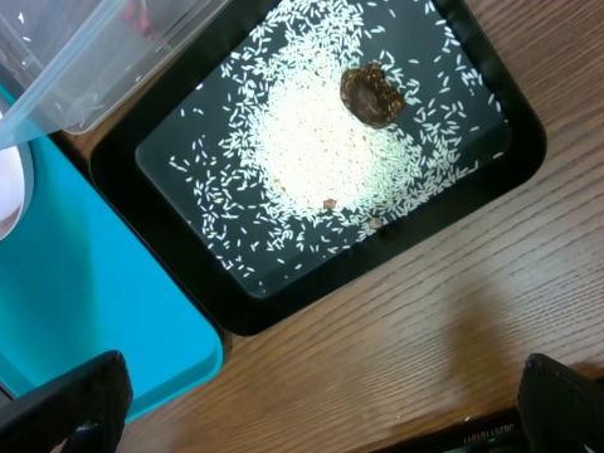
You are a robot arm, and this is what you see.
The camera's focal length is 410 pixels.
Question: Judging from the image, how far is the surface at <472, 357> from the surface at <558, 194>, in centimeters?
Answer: It's about 15.1 cm.

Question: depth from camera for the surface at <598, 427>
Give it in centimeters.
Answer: The camera is 6.6 cm from the surface at <598, 427>.

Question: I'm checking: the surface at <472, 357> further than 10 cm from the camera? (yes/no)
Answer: Yes.

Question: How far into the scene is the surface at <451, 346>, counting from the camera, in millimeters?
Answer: Somewhere near 334 mm.

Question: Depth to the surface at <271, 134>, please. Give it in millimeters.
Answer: About 300 mm.

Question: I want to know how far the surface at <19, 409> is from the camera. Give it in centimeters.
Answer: About 6.8 cm from the camera.

